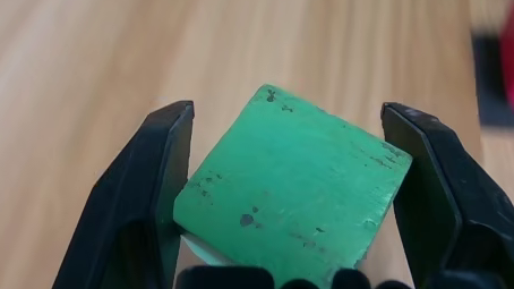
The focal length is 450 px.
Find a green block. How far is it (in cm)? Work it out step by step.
Location: (294, 189)
Endpoints: (213, 148), (372, 237)
Size in the image = sqrt((372 - 213)^2 + (237 - 148)^2) = 182 px
Actual size: about 3.7 cm
Distance = focal length * actual size / size in the image = 450 * 3.7 / 182 = 9.1 cm
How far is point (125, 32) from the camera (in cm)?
23.1
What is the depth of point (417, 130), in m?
0.100
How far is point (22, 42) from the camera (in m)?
0.234
